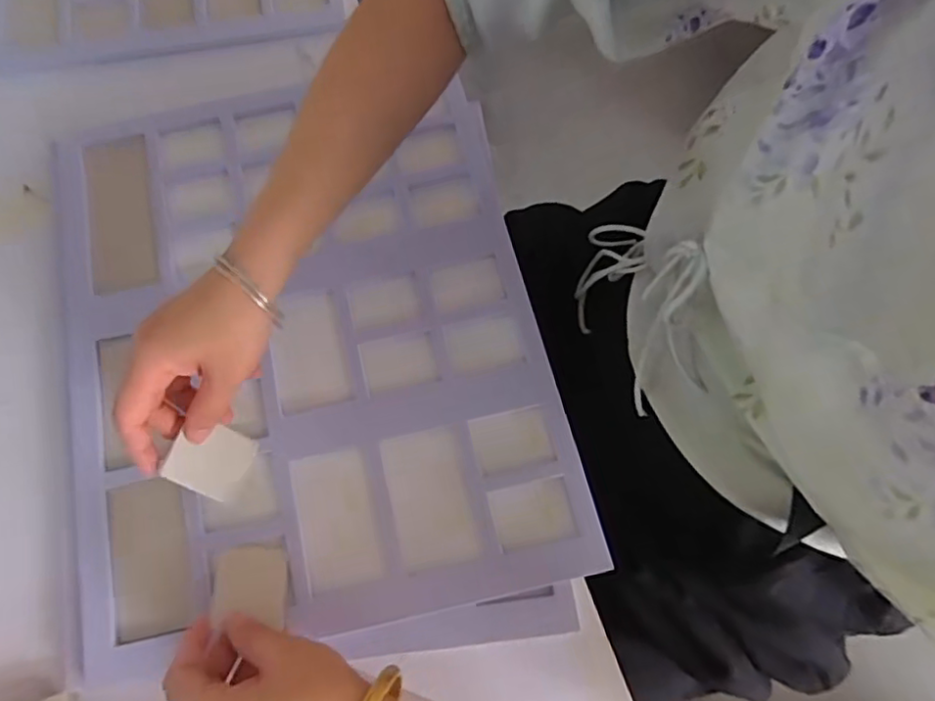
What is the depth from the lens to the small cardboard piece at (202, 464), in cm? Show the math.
Edges: (172, 442), (248, 477)
Physical size parallel to the image plane ≈ 5.4 cm
Apparent size = √((248 - 172)² + (477 - 442)²) = 84 px
Focal length ≈ 600 px
Depth = focal length · physical size / apparent size = 600 · 5.4 / 84 = 38.6 cm
